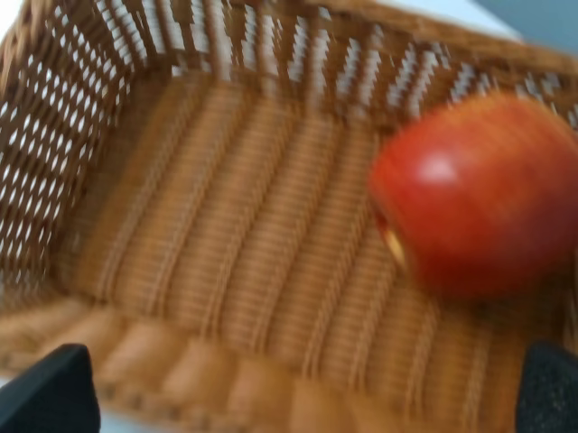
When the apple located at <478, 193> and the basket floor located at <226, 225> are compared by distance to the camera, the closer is the apple.
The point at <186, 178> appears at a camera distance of 11.5 inches.
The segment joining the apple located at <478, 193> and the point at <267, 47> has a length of 5.4 inches.
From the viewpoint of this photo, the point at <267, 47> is 11.2 inches away.
